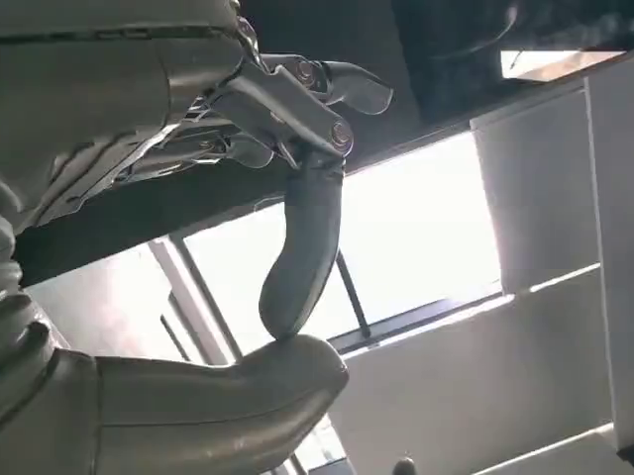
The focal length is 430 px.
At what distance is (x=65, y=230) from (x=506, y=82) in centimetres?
36.4

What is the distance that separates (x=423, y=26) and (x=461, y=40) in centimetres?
3.3

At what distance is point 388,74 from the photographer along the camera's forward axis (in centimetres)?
33.2

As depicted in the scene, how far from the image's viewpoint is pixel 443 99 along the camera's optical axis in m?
0.346

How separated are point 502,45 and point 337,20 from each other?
0.135 meters

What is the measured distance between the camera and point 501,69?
0.349 metres

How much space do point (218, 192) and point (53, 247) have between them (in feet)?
0.441

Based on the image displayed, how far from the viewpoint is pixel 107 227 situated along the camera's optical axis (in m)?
0.315

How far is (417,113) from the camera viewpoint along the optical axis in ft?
1.129

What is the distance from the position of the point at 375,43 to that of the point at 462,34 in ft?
0.228

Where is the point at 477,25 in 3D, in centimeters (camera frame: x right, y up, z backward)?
(12.4, 16.4, -33.5)

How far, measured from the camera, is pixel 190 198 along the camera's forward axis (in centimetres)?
31.1

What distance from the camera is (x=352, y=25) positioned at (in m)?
0.316

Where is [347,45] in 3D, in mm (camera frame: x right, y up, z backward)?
(22, 143, -319)

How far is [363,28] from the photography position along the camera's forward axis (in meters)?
0.318

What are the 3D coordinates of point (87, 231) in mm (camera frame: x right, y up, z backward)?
(-172, 5, -315)

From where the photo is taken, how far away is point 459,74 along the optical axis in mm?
343

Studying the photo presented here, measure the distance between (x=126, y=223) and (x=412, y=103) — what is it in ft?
0.783
